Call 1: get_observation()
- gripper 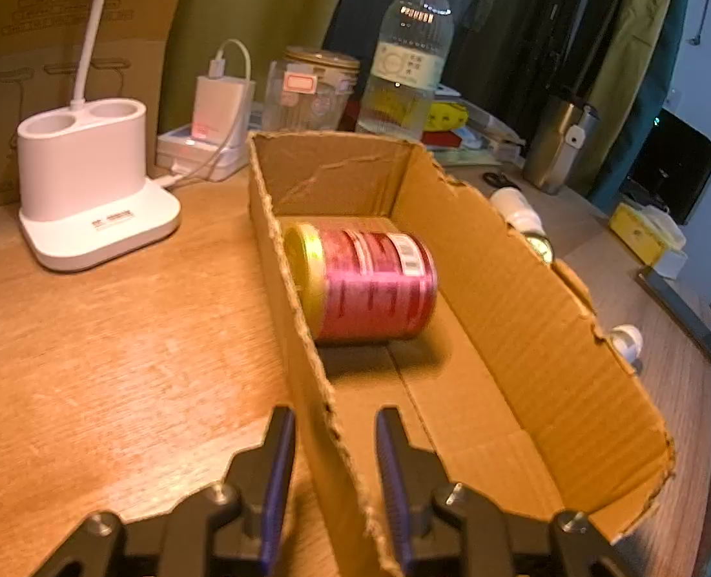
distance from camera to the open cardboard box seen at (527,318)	19 cm
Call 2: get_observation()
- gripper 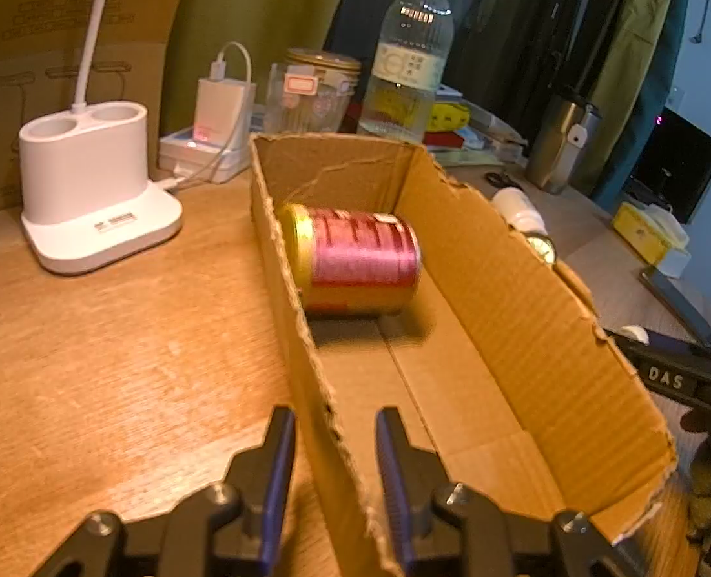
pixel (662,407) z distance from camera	24 cm
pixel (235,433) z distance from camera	15 cm
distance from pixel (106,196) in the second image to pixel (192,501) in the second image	22 cm
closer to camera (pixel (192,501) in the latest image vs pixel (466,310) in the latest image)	pixel (192,501) in the latest image
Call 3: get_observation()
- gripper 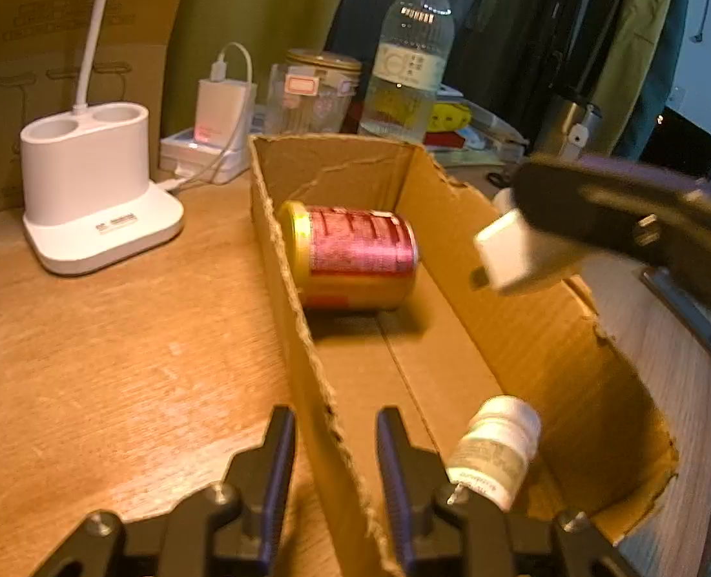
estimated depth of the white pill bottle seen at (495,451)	13 cm
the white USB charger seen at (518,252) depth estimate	10 cm
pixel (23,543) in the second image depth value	8 cm
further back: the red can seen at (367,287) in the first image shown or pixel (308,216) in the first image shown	pixel (308,216) in the first image shown
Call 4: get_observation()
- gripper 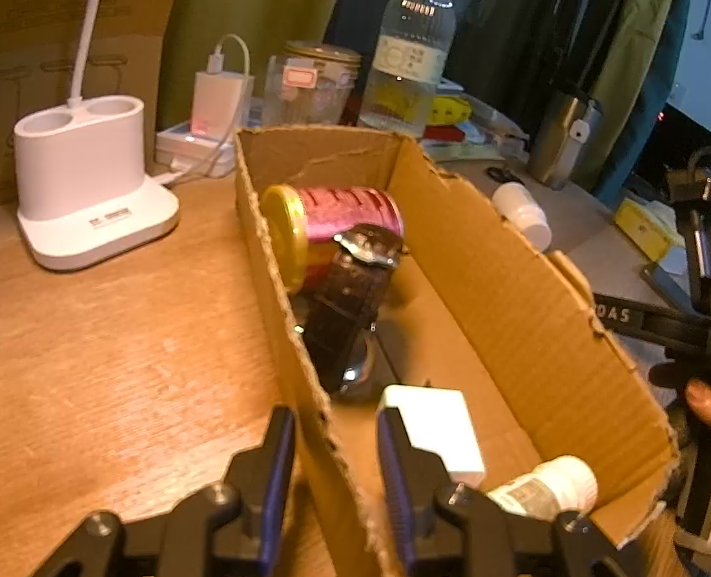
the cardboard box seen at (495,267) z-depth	20 cm
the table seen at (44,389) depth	13 cm
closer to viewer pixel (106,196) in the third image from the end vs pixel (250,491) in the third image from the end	pixel (250,491) in the third image from the end
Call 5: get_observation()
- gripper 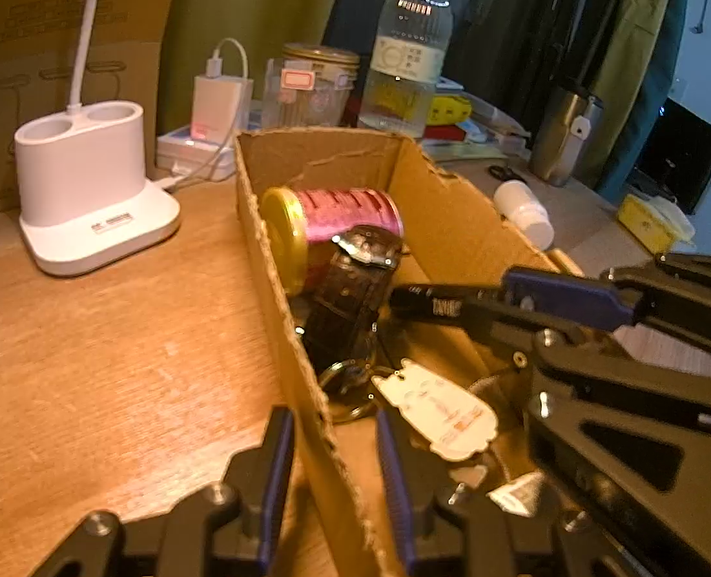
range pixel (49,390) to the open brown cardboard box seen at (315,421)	13 cm
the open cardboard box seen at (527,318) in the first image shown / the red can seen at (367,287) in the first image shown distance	9 cm
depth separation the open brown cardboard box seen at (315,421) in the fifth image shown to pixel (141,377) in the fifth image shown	6 cm
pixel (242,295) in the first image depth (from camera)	21 cm
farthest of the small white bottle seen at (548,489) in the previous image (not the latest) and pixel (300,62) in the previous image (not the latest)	pixel (300,62) in the previous image (not the latest)
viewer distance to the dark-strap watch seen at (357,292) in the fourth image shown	15 cm
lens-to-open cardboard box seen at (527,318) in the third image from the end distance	19 cm
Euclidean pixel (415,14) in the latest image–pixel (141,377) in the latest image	33 cm
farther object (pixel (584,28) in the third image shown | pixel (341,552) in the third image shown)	pixel (584,28) in the third image shown
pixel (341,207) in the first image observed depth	29 cm
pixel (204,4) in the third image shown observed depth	30 cm
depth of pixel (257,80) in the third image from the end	40 cm
